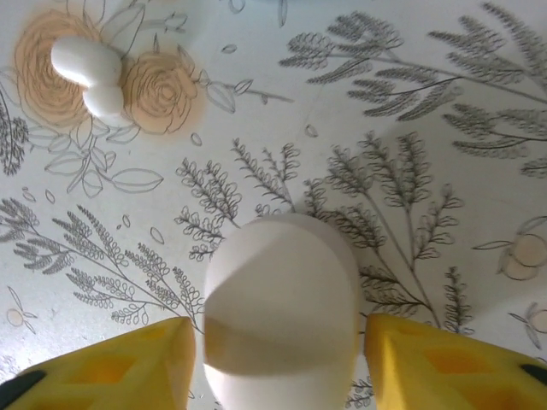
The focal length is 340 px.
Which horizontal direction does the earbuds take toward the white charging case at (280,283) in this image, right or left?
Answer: right
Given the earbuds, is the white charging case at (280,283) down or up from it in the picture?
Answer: down
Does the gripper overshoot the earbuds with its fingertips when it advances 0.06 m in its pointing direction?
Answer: Yes
